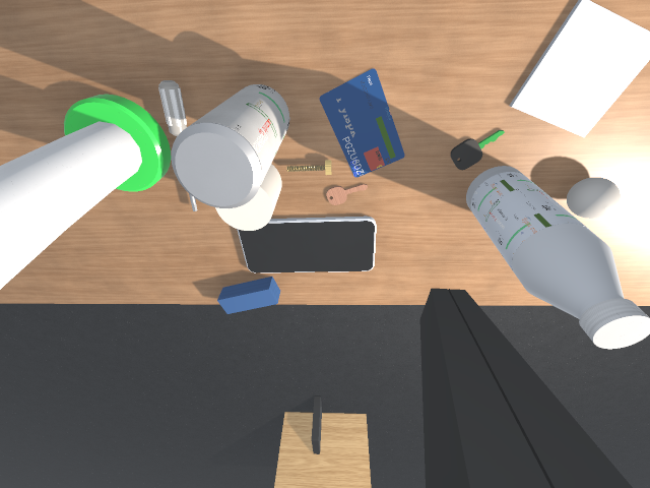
> Does the end effector need a leftward or rightward shift to align with the cylinder at <257, 205>?
Left.
> The bottle vs. the card — which is nearer the gripper?
The bottle.
> The can at <232, 147> — left of the gripper or not? Yes or no?
Yes.
> Quick one: fingertip distance to the bolt?
0.216 m.
> Can you tell how far the key at <342, 193> is from the camera?
0.327 m.
